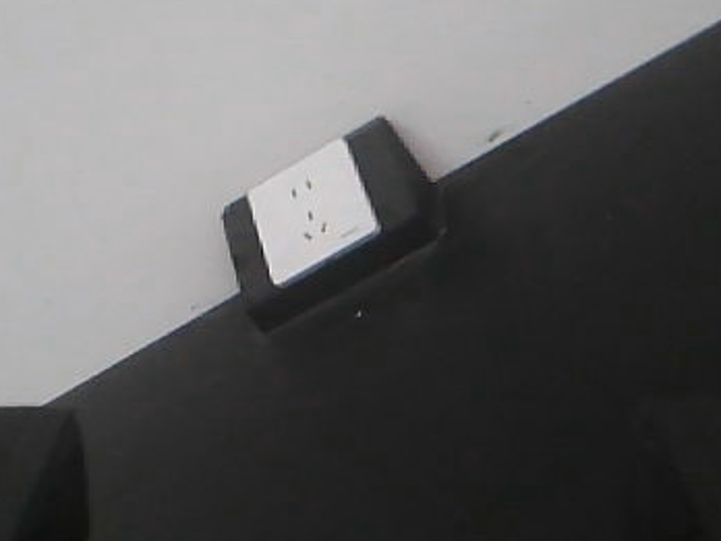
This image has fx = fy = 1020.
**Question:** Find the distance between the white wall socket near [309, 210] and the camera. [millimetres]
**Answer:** 705

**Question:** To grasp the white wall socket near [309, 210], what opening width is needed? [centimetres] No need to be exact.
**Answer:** 9

